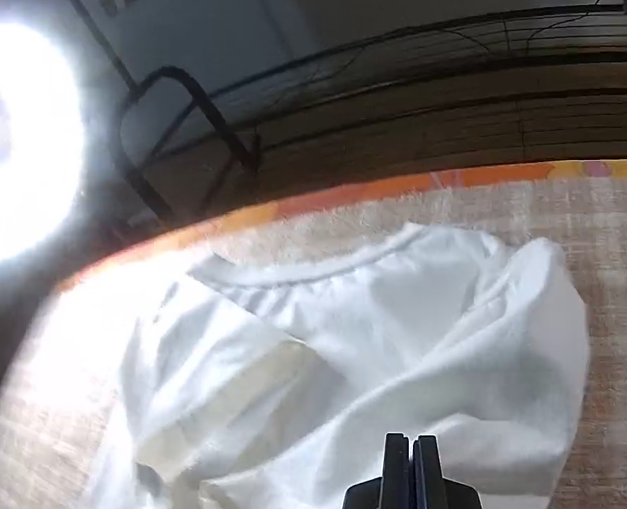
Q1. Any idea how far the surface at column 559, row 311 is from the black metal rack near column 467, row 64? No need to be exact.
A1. 23 inches.

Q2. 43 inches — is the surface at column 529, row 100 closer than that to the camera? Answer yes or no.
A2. Yes.

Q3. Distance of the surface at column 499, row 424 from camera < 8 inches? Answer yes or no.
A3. Yes.

